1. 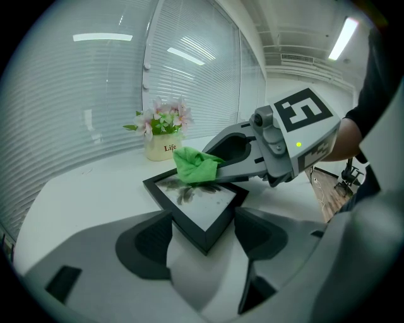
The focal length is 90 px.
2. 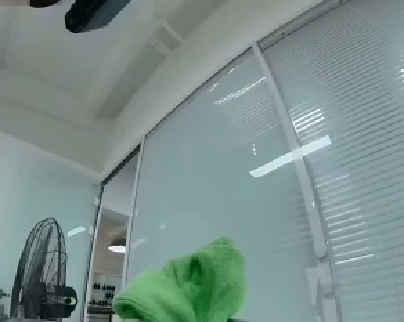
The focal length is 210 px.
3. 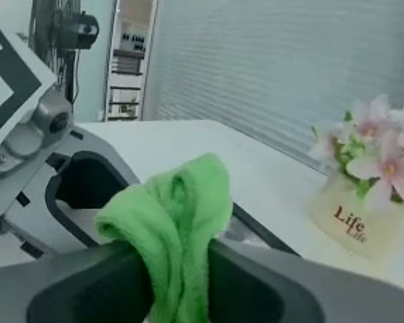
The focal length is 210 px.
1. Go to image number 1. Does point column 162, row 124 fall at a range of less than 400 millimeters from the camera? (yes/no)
Yes.
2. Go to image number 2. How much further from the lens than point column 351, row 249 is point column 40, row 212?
About 1135 millimeters.
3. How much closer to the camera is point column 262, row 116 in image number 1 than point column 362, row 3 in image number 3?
225 millimeters.
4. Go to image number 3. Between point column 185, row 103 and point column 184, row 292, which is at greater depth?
Point column 185, row 103.
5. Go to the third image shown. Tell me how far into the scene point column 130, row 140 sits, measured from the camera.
About 398 millimeters.
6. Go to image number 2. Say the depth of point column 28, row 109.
About 1962 millimeters.
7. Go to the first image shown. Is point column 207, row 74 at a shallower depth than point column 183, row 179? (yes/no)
No.
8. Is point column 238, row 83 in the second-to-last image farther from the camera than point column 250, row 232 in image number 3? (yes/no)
Yes.
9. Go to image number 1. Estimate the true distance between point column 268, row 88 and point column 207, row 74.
About 2712 millimeters.
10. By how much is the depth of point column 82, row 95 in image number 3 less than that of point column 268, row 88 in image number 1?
331 millimeters.
